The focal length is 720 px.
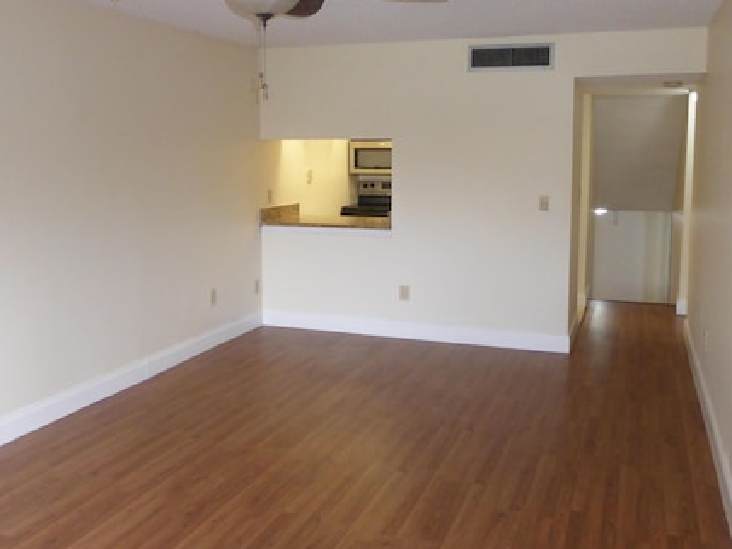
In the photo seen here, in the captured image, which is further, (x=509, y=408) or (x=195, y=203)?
(x=195, y=203)

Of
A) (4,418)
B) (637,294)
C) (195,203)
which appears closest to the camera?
(4,418)

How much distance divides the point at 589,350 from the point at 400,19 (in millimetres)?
2894

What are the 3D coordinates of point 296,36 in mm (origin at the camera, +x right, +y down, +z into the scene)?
(-514, -1748, 5194)

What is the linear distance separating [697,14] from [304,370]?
335 cm

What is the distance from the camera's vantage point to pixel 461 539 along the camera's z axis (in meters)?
2.89

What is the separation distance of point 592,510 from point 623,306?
463 centimetres

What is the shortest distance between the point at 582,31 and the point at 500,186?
1.23 meters

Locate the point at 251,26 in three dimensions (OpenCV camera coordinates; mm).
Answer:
(-756, -1641, 4658)

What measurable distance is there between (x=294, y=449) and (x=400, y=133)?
2.84 meters

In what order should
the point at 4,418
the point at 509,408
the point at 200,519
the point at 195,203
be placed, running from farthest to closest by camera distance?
the point at 195,203, the point at 509,408, the point at 4,418, the point at 200,519

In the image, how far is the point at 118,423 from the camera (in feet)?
13.1

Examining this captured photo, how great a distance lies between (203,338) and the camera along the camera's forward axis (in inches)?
212

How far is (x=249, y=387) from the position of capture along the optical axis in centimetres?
462

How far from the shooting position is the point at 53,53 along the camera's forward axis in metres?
3.75

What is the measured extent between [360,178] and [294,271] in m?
2.30

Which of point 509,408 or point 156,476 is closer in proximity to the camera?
point 156,476

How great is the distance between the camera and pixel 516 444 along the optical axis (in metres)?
3.82

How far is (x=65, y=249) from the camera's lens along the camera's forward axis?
3992mm

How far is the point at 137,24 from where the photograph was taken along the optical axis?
4348 millimetres

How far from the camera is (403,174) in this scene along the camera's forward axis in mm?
5658

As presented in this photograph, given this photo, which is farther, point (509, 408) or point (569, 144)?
point (569, 144)

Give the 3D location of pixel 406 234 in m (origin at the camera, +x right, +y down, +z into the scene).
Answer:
(0.32, -0.32, 5.78)
